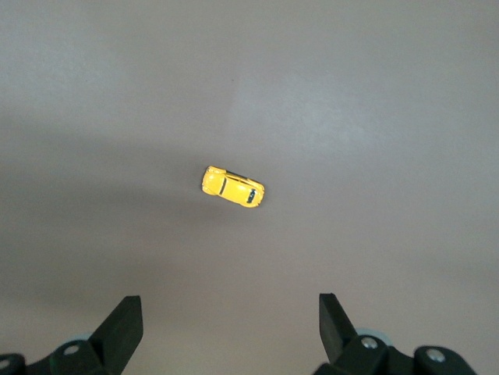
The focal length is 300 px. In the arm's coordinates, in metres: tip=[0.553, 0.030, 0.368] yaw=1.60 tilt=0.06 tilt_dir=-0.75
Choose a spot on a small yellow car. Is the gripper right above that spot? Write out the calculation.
Small yellow car: at (238, 189)
Where the gripper would land: (251, 193)
Offset right in the image ≈ -0.021 m
Offset up in the image ≈ 0.007 m
Image right, in the arm's axes = (cos(yaw), sin(yaw)) = (cos(1.60), sin(1.60)) = (-0.029, 1.000)
Image up, in the arm's axes = (-sin(yaw), cos(yaw)) = (-1.000, -0.029)
Move = offset right · image right + offset up · image up = -0.021 · (-0.029, 1.000) + 0.007 · (-1.000, -0.029) = (-0.006, -0.021) m
Target = tip + move = (0.553, 0.030) + (-0.006, -0.021) = (0.547, 0.009) m
Length of the move = √((-0.006)² + (-0.021)²) = 0.022 m
Lined up (within 0.02 m)? 0.022 ≥ 0.02, so no
